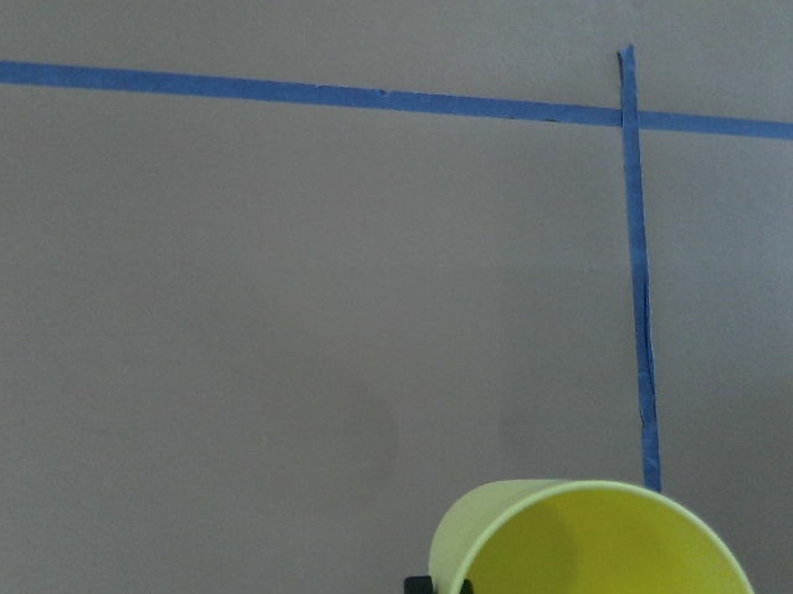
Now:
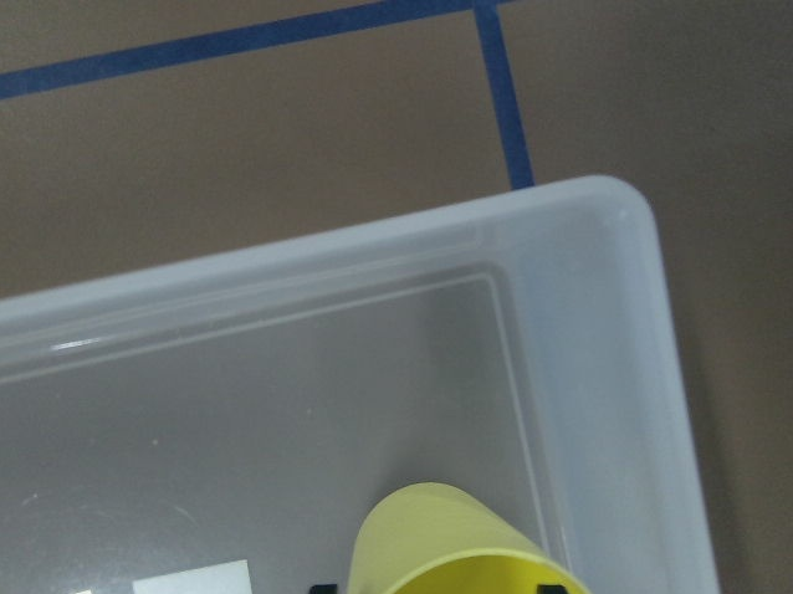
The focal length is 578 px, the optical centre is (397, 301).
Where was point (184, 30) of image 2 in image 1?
out of view
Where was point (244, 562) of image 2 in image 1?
out of view
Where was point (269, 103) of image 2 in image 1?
out of view
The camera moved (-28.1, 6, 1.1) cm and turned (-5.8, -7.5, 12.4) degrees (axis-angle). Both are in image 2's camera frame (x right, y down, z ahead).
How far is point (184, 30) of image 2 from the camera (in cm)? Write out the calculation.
Match in image 1: out of view, so can't triangulate
Estimated depth ~ 23.3 cm
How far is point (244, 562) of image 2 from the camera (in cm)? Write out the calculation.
Match in image 1: out of view, so can't triangulate
Estimated depth ~ 23.2 cm
